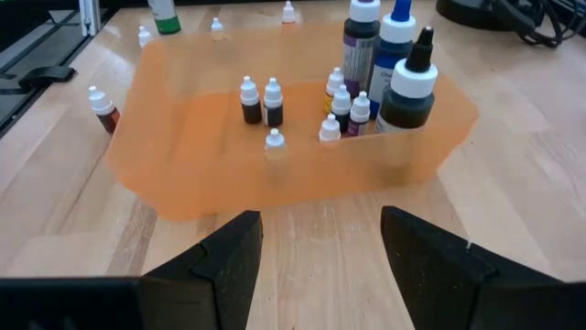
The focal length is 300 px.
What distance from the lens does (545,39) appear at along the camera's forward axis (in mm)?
386

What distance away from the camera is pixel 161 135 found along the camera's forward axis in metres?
0.268

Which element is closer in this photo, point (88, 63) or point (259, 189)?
point (259, 189)

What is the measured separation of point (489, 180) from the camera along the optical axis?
0.814 feet

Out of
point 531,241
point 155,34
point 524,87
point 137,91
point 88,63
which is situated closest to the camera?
point 531,241

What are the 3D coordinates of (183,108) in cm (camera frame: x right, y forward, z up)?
(-12.0, 32.0, 6.3)

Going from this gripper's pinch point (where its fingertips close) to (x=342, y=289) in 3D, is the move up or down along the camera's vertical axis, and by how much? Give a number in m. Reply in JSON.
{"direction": "down", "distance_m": 0.060}

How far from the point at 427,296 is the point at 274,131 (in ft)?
0.557

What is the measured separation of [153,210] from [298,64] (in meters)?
0.214

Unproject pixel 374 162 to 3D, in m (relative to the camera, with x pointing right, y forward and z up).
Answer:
(0.058, 0.212, 0.003)

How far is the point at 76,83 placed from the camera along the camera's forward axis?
1.188 feet

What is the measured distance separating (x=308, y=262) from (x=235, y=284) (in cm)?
13.9

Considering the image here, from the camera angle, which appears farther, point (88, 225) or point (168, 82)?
point (168, 82)

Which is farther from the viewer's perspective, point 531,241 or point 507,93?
point 507,93

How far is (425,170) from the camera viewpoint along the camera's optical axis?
23.5 cm

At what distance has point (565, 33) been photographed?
1.365ft

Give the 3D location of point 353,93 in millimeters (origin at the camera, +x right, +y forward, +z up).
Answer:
(62, 310, 77)

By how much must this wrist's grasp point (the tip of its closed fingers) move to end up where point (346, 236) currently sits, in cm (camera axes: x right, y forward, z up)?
(2.8, 10.7, -3.2)

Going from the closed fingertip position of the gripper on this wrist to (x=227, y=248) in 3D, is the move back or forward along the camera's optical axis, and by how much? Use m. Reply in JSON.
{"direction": "back", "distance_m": 0.039}

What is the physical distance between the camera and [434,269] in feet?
0.242

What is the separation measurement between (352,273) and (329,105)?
0.166 m

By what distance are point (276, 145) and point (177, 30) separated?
1.134ft

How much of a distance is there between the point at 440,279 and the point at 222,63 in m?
0.304

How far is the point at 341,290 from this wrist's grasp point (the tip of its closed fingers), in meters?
0.103

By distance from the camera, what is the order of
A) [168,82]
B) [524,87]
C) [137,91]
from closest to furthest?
[137,91] < [168,82] < [524,87]

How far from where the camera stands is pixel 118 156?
0.190 metres

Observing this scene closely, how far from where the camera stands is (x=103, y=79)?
369 millimetres
